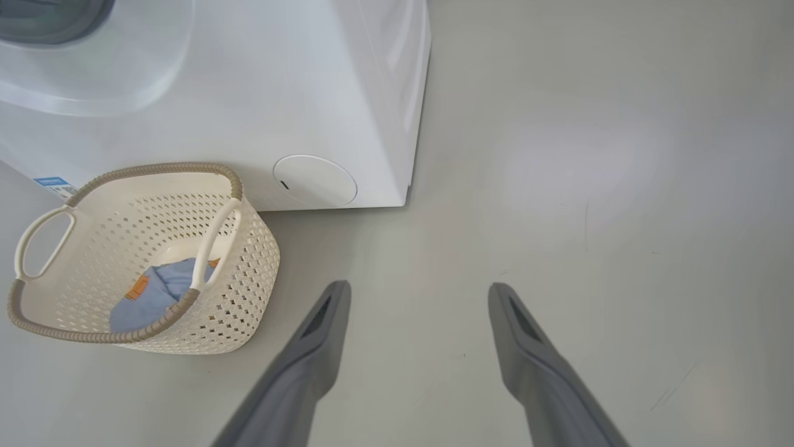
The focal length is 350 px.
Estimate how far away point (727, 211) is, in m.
0.414
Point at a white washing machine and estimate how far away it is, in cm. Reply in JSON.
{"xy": [252, 74], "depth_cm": 32.0}
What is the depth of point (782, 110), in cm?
47.0
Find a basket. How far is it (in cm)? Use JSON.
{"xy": [157, 214], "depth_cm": 52.4}
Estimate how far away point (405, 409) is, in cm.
37.2
